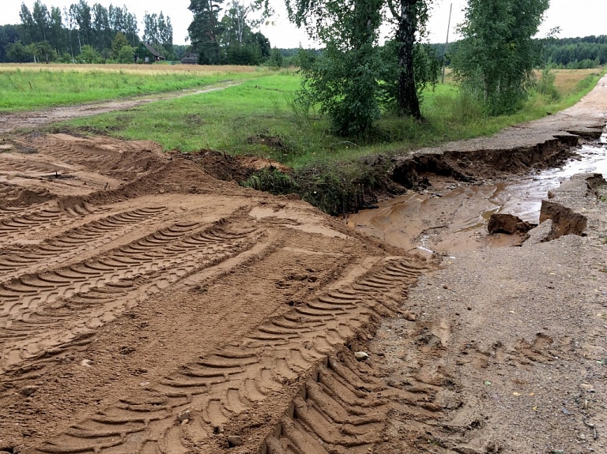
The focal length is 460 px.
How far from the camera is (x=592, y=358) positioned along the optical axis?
4.00 metres

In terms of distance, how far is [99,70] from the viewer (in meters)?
34.8

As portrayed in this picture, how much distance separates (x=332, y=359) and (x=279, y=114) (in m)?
13.4

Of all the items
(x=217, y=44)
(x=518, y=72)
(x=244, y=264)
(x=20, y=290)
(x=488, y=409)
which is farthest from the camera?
(x=217, y=44)

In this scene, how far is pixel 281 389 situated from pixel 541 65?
948 inches

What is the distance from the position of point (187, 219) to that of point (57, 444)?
433cm

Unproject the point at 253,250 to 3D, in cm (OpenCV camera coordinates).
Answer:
(-66, 31, 607)

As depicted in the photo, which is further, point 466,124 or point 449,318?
point 466,124

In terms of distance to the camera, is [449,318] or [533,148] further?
[533,148]

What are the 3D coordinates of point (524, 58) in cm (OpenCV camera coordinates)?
(988, -753, 2072)

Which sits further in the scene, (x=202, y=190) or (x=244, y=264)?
(x=202, y=190)

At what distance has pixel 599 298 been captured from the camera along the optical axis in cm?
500

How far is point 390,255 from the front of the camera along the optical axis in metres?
6.65

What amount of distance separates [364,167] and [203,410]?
802 centimetres

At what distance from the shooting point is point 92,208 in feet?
24.0

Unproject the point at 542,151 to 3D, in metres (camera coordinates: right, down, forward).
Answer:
(7.27, -2.31, 14.09)

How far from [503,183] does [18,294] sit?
11.2 metres

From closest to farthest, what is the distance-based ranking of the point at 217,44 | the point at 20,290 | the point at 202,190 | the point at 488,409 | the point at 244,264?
the point at 488,409 < the point at 20,290 < the point at 244,264 < the point at 202,190 < the point at 217,44

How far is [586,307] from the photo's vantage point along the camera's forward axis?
4.84m

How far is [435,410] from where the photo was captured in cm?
352

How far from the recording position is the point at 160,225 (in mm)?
6652

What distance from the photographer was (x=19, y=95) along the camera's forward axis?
60.4ft

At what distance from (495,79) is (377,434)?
809 inches
